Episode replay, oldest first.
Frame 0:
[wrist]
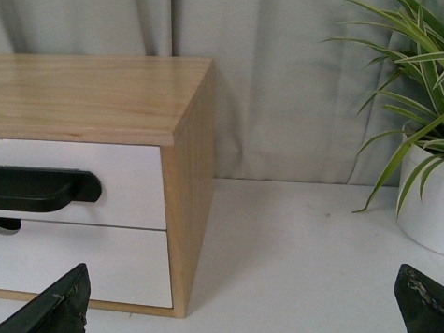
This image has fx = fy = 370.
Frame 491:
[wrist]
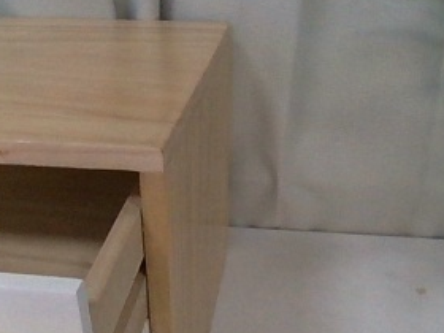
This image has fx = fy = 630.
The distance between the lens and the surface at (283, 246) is 60cm.
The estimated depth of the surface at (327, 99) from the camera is 56cm.
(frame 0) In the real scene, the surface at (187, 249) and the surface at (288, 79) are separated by 30cm, point to point.
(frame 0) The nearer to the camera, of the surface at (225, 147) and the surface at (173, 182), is the surface at (173, 182).
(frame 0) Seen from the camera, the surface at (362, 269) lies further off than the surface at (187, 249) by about 10cm.
